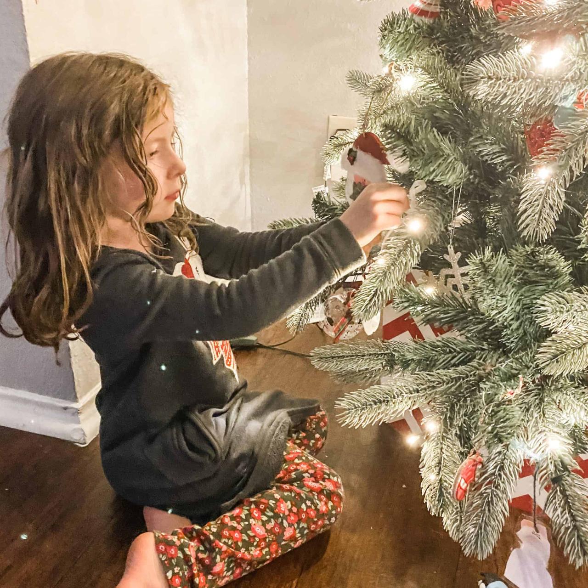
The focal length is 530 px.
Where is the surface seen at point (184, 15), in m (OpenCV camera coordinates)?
(-0.23, -0.58, 1.12)

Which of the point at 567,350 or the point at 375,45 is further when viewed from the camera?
the point at 375,45

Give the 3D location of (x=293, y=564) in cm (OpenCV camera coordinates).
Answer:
(0, 39, 77)

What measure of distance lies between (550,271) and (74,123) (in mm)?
562

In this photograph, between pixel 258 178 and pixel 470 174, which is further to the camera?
pixel 258 178

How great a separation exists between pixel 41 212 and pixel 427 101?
0.49 meters

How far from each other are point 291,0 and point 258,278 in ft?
3.28

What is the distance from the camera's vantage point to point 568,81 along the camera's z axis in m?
0.50

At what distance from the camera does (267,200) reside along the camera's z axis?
158 cm

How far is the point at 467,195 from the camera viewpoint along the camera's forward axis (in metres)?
0.67

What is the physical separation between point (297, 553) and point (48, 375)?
1.72 ft

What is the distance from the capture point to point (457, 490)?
2.07 ft

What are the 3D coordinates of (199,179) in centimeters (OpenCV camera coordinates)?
(-22, -27, 126)

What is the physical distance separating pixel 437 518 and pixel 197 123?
948 millimetres

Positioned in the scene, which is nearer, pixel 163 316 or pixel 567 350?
pixel 567 350

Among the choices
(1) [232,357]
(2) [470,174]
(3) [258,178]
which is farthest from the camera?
(3) [258,178]

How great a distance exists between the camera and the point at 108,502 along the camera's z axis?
869 millimetres

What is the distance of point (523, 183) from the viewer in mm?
552

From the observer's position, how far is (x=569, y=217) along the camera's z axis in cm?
63

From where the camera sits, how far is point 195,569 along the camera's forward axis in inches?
27.3

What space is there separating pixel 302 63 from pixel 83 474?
1.11 m

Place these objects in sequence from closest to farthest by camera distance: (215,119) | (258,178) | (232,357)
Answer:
(232,357), (215,119), (258,178)

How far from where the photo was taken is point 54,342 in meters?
0.72
